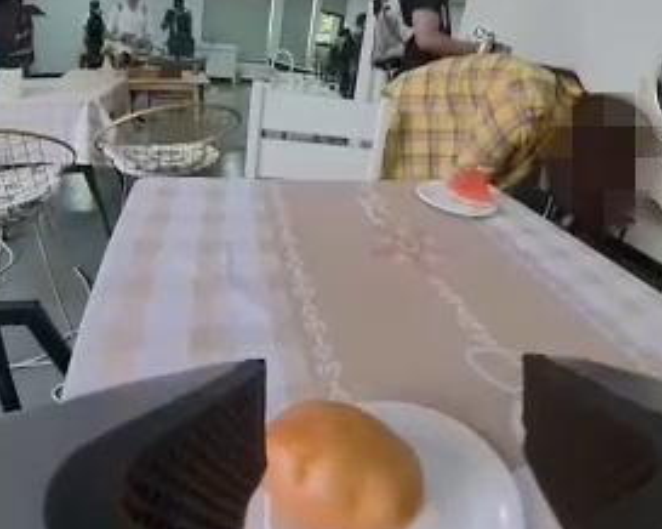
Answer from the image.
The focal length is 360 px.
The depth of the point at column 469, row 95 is 83.0 centimeters.
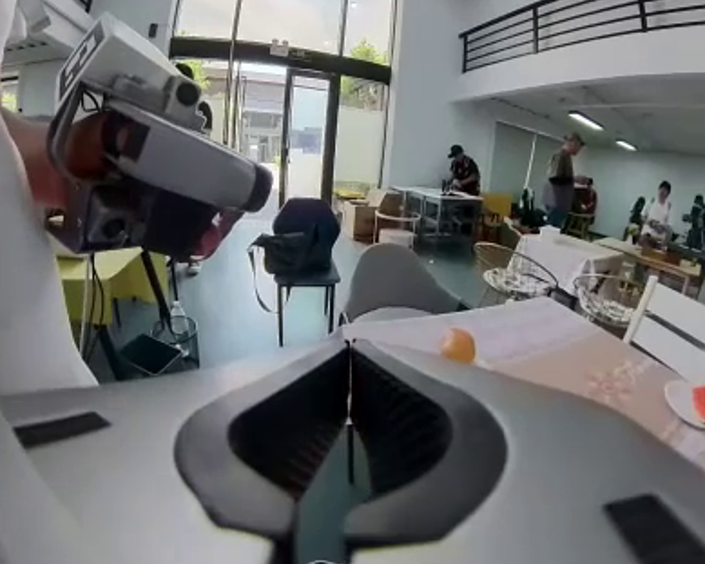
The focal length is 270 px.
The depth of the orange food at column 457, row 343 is 51.6 centimeters.
